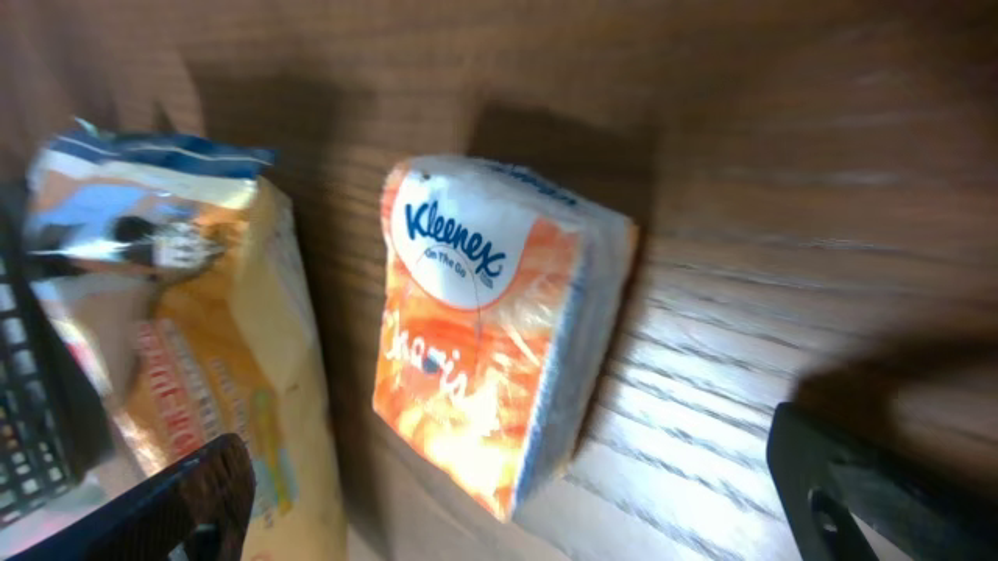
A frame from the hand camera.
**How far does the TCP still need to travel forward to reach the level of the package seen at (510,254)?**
2.5 cm

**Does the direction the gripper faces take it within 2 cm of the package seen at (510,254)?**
No

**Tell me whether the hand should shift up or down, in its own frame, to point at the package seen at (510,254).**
Up

